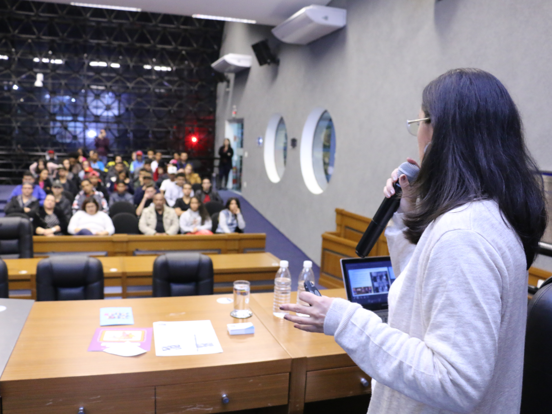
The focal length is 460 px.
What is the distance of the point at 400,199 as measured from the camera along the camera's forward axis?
158 centimetres

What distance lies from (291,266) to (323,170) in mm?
2034

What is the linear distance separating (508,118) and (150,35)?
1688cm

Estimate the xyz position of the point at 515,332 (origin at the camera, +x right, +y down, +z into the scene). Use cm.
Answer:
(55, 29, 107)

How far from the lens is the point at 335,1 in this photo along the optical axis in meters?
7.30

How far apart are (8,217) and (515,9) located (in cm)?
568

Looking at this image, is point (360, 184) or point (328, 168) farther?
point (328, 168)

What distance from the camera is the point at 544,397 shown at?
1289mm

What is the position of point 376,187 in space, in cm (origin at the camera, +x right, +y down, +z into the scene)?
(135, -27, 623)

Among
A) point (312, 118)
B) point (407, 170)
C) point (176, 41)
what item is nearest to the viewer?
point (407, 170)

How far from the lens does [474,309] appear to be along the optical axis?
918 mm

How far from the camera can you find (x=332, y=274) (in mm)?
6457

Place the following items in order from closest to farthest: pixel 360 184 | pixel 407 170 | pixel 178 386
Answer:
1. pixel 407 170
2. pixel 178 386
3. pixel 360 184

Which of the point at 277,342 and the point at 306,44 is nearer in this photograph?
the point at 277,342

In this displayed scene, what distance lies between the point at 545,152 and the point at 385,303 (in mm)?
2181

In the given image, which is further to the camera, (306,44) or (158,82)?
(158,82)

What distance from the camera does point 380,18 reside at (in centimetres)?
617

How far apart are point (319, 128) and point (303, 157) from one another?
1.95 ft

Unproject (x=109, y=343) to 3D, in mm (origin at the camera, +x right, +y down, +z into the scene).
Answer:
(-797, 654, 2217)

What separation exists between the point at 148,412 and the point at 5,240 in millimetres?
3999

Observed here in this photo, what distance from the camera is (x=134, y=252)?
18.9 ft

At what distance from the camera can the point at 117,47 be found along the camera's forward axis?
52.2 ft

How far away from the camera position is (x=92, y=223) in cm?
648
